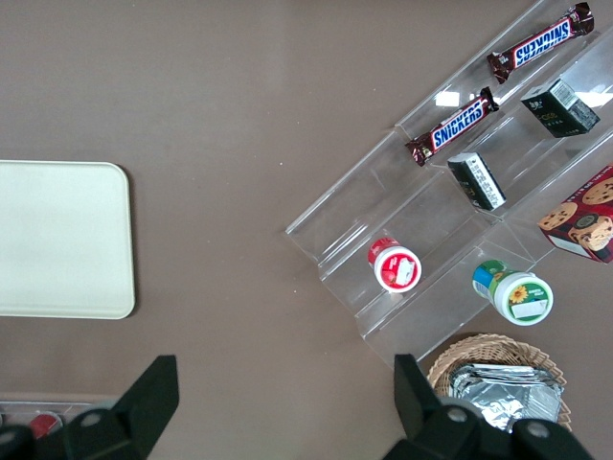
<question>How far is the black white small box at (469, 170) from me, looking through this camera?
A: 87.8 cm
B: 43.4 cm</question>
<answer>B</answer>
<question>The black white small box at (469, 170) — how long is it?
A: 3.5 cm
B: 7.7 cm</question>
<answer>B</answer>
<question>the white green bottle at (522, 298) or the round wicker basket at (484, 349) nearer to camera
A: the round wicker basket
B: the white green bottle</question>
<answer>B</answer>
